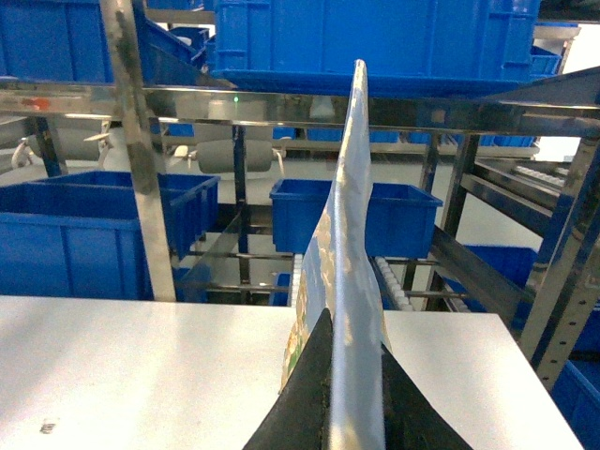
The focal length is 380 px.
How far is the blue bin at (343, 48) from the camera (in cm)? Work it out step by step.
Physical size ≈ 38.8 cm
Endpoints: (216, 48), (530, 48)
Size in pixels = 530 - 216 = 314 px
Distance from the camera = focal length · physical size / size in pixels = 380 · 38.8 / 314 = 47.0 cm
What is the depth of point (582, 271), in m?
0.64
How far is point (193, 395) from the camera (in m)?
0.48
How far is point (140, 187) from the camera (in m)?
0.55
